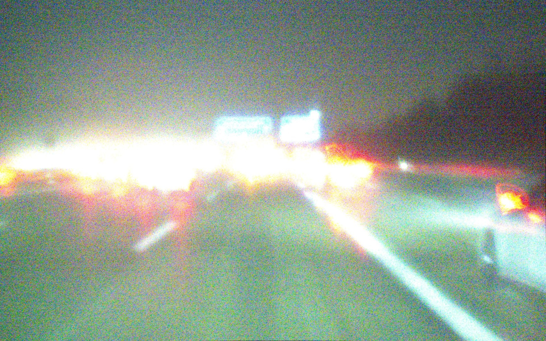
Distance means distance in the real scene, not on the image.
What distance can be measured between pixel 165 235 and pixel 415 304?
368 inches

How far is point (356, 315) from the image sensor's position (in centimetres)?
929

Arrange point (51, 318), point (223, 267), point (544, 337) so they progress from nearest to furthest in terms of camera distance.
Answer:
point (544, 337) < point (51, 318) < point (223, 267)

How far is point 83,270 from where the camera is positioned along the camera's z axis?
12.6 m

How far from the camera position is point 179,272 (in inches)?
481

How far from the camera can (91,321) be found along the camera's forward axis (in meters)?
8.76

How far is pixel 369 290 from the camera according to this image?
1077 centimetres

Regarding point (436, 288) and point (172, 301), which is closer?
point (172, 301)

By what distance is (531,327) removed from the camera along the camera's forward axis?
872cm

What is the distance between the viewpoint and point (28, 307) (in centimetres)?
959

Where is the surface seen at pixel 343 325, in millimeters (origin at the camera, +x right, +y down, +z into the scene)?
(650, 1410, 8706)

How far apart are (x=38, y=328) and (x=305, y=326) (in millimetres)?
2328

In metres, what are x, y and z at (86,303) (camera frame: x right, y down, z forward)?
(-1.86, 1.37, 9.82)

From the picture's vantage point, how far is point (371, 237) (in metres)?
17.8

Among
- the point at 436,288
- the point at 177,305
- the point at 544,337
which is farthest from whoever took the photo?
the point at 436,288

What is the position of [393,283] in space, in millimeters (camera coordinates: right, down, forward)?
(1445, 1369, 11545)

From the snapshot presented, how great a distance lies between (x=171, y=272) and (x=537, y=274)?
484 centimetres

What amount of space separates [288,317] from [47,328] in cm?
218

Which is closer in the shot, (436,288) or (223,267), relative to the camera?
(436,288)

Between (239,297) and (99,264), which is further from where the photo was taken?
(99,264)

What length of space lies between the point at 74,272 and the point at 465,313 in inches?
222

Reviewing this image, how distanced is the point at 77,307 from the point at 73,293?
2.88ft

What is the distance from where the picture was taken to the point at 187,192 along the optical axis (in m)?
32.6
